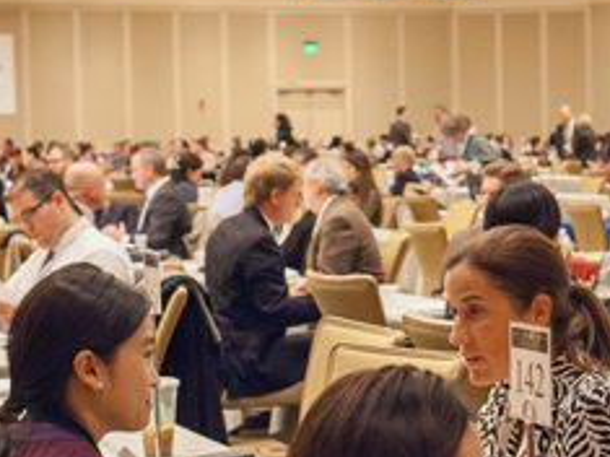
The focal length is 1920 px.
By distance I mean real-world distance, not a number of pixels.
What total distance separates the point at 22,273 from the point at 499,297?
4512 mm

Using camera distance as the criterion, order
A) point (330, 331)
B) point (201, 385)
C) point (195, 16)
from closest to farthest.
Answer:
1. point (330, 331)
2. point (201, 385)
3. point (195, 16)

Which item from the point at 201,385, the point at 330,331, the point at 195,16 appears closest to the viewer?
the point at 330,331

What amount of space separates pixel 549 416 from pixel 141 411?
30.0 inches

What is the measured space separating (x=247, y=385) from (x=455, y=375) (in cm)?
382

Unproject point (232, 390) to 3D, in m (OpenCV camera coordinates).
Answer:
(-0.31, 0.70, 8.31)

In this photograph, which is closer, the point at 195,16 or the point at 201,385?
the point at 201,385

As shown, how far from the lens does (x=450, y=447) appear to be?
1.97 metres

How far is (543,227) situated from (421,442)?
3866 millimetres

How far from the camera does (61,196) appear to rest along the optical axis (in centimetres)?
748

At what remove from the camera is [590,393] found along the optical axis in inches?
135

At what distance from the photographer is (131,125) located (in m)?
33.3

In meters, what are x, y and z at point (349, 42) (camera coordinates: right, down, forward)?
(0.79, -3.30, 34.44)

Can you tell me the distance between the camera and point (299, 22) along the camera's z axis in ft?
112

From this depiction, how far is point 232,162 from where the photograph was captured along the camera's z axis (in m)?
13.3

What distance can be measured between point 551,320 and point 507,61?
1224 inches

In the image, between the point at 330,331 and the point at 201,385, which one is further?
the point at 201,385

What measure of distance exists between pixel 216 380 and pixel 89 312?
399 centimetres

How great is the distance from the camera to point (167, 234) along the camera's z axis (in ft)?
41.4

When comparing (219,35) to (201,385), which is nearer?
(201,385)

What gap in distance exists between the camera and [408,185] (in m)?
19.0

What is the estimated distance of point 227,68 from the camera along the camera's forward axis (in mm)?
33650

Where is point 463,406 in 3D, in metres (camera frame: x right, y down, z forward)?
(0.17, 0.19, 2.03)
